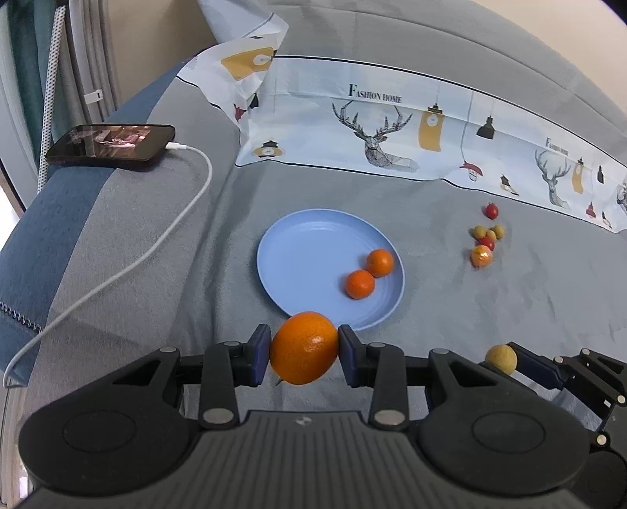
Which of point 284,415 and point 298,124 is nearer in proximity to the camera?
point 284,415

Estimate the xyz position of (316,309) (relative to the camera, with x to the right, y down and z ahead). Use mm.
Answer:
(13, 58, 351)

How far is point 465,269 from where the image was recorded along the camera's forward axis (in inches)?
16.95

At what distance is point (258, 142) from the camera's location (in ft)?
1.912

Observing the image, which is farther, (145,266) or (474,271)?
(474,271)

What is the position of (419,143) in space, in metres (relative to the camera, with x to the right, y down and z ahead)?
(0.275, -0.286, 0.631)

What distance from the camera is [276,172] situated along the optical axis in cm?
51.0

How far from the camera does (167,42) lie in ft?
1.947

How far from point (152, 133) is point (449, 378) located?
1.113 ft

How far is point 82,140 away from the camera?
0.804 feet

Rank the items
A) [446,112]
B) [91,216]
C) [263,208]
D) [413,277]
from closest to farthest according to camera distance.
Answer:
[91,216], [413,277], [263,208], [446,112]

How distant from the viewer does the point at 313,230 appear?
0.425m

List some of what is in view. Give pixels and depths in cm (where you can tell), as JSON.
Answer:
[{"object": "printed deer cloth", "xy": [392, 133], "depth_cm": 62.9}, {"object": "white cable", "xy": [157, 243]}, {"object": "blue plate", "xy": [306, 251], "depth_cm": 40.3}, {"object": "phone", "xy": [112, 141], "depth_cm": 25.0}]

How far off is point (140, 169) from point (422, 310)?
383 millimetres

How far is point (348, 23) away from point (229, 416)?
0.679 meters

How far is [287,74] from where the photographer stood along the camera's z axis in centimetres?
53.7

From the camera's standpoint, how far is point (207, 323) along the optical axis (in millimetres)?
316

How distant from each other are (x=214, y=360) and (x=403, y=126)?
0.690 metres
